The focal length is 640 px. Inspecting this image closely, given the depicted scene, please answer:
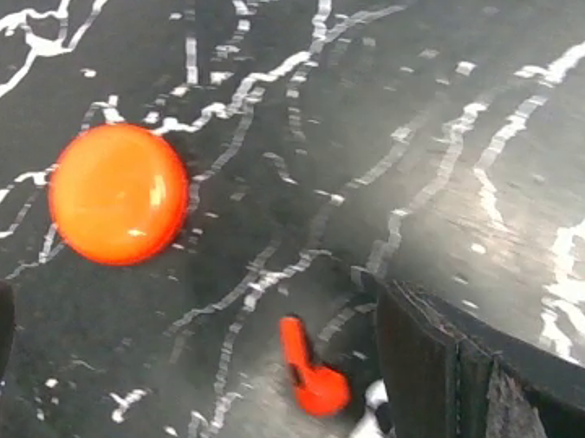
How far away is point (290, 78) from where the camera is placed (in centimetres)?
22.4

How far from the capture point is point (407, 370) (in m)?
0.128

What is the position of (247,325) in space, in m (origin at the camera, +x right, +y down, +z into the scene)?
(-0.016, 0.037, 0.222)

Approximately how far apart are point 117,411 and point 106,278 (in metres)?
0.049

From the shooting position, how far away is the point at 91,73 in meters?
0.238

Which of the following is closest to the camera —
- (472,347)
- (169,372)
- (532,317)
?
(472,347)

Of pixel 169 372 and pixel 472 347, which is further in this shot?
pixel 169 372

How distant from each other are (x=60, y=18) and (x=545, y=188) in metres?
0.186

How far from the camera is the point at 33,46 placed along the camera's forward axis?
244 millimetres

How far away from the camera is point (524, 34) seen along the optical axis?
211 millimetres

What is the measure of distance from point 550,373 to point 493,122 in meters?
0.134

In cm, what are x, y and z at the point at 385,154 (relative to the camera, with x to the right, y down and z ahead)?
(3.1, -2.1, 21.7)

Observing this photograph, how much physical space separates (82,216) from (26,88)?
0.069 metres

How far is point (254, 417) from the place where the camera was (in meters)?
0.220

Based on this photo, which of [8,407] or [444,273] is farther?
[8,407]

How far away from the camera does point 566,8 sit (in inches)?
8.25

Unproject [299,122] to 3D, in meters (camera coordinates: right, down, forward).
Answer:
(0.002, -0.033, 0.223)

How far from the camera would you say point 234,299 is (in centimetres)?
22.3

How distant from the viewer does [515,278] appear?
0.681 feet

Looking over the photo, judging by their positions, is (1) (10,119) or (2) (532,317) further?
(1) (10,119)

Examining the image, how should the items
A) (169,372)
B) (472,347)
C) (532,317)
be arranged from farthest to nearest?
(169,372) > (532,317) > (472,347)

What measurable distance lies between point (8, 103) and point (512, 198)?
0.622 ft

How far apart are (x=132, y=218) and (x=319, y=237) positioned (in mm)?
63
